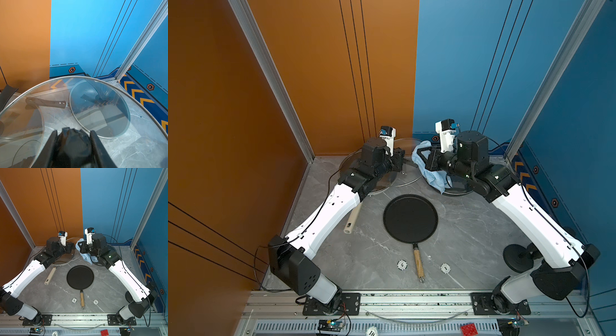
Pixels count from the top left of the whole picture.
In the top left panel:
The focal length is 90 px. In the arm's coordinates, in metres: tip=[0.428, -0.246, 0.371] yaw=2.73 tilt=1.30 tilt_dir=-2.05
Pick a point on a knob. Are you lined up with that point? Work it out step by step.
Knob: at (73, 139)
Spot straight below the gripper: (74, 135)
Offset right in the picture ≈ -0.005 m
Offset up in the picture ≈ -0.010 m
Picture right, in the arm's axes = (cos(yaw), sin(yaw)) = (cos(2.73), sin(2.73)) = (-0.916, 0.400)
Picture up, in the arm's axes = (-sin(yaw), cos(yaw)) = (-0.400, -0.916)
Move = offset right × picture right + offset up × picture up = -0.005 × (-0.916, 0.400) + (-0.010) × (-0.400, -0.916) = (0.009, 0.007) m
Target = tip + move = (0.428, -0.246) + (0.009, 0.007) = (0.437, -0.239) m
Distance to move = √(0.009² + 0.007²) = 0.011 m
Lined up (within 0.02 m)? 0.011 < 0.02, so yes
